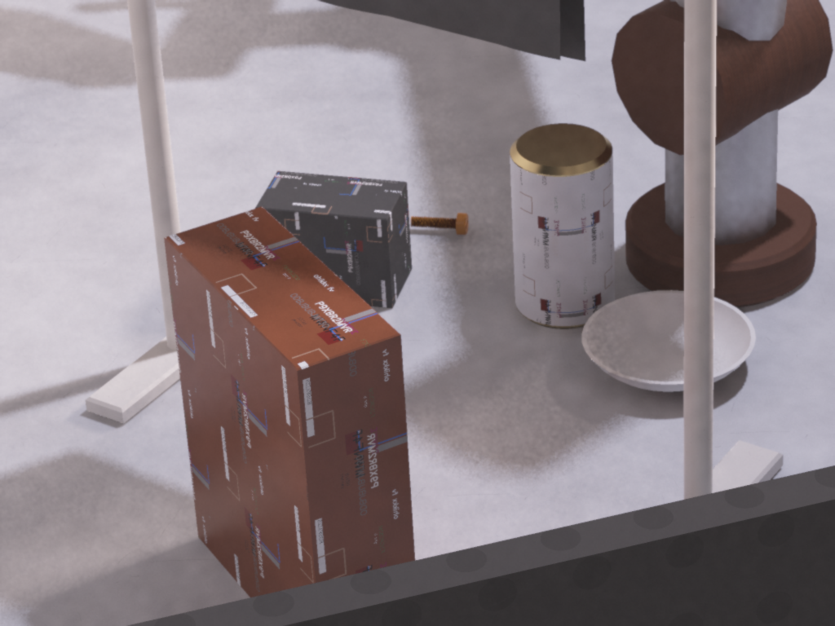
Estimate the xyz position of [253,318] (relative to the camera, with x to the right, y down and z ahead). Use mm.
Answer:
(-86, 3, 1465)

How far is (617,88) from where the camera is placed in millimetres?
1812

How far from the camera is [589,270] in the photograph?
1802mm

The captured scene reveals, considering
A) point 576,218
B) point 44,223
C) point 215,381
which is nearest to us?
point 215,381

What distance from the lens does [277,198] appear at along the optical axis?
1.851 m

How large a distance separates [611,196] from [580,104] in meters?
0.307

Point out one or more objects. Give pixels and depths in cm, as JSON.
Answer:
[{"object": "bowl", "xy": [656, 339], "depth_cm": 180.3}]

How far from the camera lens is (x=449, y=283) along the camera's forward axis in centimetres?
188.2

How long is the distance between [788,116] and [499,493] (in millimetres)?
509

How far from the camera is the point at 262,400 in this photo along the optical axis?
148.0 cm

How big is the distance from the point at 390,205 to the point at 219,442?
32.1 cm

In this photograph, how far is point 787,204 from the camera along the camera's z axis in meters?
1.878

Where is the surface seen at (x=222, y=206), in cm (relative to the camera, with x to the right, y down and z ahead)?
(-13.9, -7.6, 198.5)

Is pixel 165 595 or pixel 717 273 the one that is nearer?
pixel 165 595

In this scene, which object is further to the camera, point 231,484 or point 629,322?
point 629,322

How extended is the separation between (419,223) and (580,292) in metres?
0.173

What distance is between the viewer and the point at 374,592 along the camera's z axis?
100.9cm

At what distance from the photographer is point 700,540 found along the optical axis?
1034 mm
